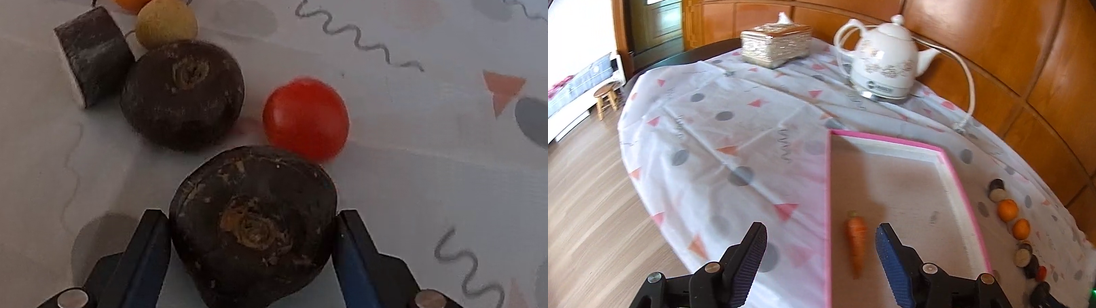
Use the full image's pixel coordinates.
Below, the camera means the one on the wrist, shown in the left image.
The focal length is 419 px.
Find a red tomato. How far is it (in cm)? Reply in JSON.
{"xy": [305, 119], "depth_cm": 13.6}
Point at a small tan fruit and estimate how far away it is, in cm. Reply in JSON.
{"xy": [165, 24], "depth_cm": 16.5}
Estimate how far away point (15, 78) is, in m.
0.166
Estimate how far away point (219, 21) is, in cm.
19.2
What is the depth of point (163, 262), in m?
0.105
